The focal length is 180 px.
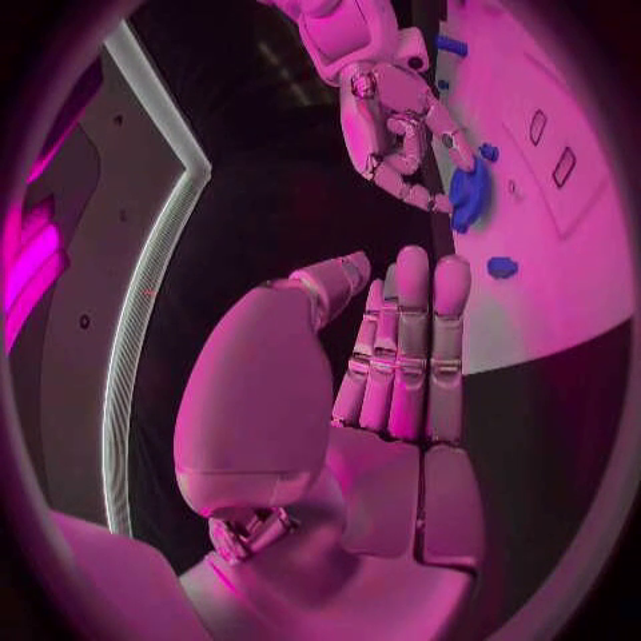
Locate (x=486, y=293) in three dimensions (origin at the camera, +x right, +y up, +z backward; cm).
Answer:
(19.0, 2.5, -15.9)

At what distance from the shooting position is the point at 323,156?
920 millimetres

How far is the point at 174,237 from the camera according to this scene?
3.586 feet

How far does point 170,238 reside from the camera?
1.065 m

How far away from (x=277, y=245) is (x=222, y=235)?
461 mm

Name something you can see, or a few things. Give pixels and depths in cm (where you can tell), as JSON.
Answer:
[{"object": "board", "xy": [574, 253]}, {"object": "gear", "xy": [469, 195], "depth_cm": 15.4}]

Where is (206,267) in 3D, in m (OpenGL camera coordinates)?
(-0.711, 0.254, -0.953)

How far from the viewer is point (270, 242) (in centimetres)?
85.3

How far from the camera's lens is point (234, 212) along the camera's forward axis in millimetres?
1024

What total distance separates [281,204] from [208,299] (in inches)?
22.58

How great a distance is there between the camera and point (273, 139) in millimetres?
1139

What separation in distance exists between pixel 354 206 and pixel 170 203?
149.3 centimetres

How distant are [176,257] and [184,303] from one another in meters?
0.457

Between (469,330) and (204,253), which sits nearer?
(469,330)

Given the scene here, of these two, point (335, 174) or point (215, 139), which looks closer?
point (335, 174)

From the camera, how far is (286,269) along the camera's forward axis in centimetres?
78.0

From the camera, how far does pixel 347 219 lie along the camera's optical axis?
0.754 metres
